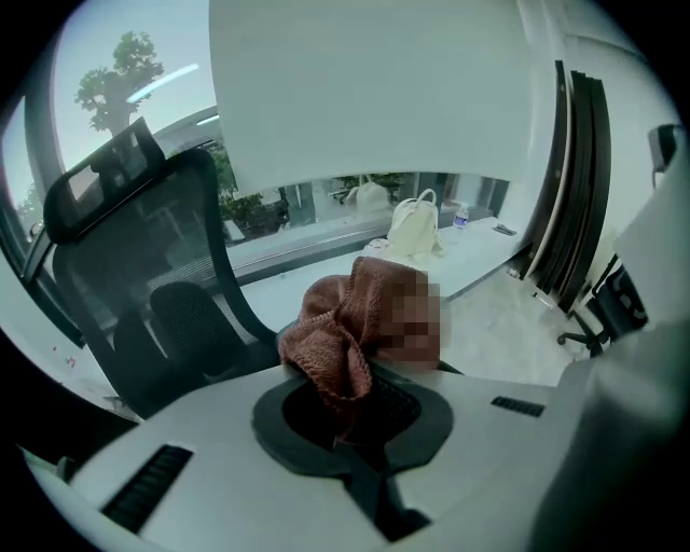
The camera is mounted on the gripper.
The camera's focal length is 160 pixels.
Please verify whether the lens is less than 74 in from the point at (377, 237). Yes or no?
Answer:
yes
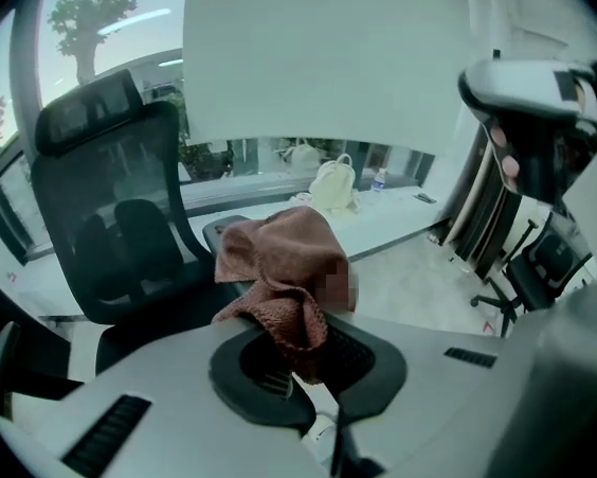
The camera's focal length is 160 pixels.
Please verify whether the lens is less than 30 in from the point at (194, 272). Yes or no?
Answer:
yes
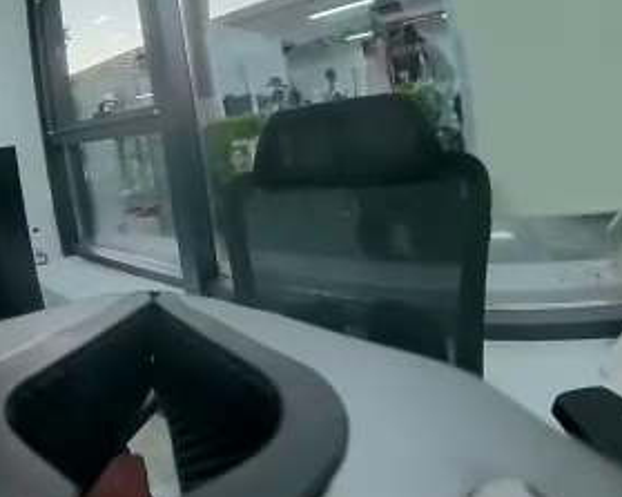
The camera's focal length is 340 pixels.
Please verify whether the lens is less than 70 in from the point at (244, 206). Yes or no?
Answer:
yes
